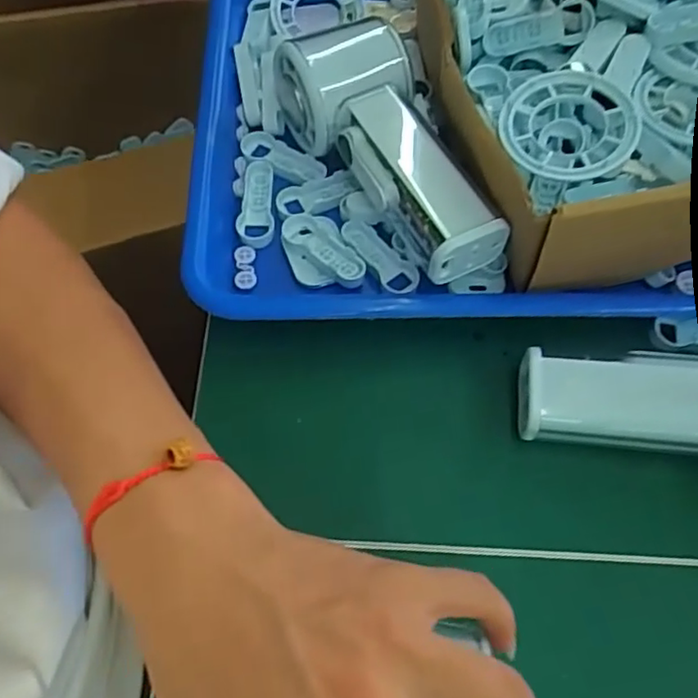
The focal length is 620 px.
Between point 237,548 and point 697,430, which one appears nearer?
point 237,548

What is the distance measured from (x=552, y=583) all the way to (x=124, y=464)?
11.87 inches

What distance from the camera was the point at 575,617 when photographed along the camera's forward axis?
391 mm

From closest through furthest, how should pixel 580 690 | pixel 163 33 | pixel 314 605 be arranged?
pixel 314 605 → pixel 580 690 → pixel 163 33

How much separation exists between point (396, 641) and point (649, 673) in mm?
269

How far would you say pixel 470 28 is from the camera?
296 millimetres

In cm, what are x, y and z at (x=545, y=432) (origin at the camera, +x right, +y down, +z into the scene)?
(8.6, 3.7, 27.5)

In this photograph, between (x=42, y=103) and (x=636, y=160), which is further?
(x=42, y=103)

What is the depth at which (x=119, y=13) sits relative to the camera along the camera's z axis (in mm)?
695

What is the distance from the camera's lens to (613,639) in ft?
1.255

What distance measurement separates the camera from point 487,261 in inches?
11.58

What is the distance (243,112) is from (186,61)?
0.494 meters

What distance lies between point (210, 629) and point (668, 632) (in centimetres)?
31.8

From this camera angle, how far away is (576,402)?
0.883 ft

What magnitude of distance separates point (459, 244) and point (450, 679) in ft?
0.547

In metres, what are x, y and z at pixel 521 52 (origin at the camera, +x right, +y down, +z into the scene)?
(0.084, -0.144, 0.304)

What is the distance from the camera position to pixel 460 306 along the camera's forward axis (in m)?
0.284

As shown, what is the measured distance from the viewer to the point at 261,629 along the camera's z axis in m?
0.180

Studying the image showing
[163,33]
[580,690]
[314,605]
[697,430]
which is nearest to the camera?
[314,605]

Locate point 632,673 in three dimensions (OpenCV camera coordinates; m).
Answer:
(0.168, 0.193, 0.371)

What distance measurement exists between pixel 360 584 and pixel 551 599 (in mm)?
254

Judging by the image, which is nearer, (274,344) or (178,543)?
(178,543)

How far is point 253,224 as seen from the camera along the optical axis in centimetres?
32.8
